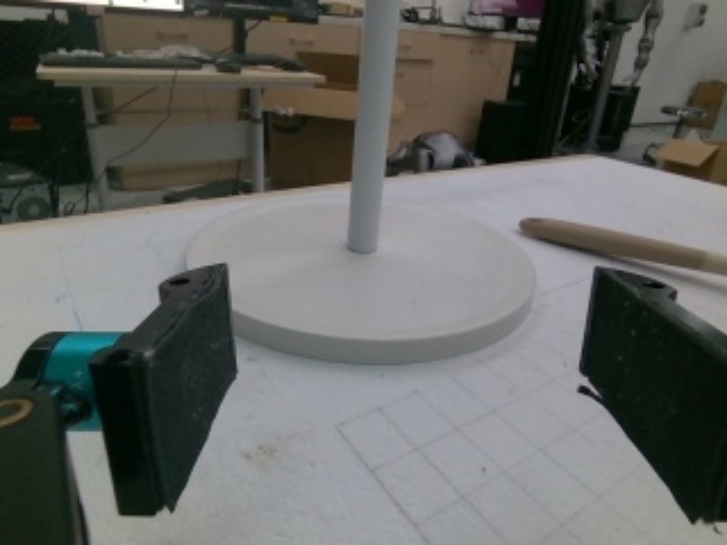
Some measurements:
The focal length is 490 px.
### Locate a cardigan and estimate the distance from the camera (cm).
I don't see a cardigan.

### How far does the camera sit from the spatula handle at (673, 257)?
Somewhere near 32.4 centimetres.

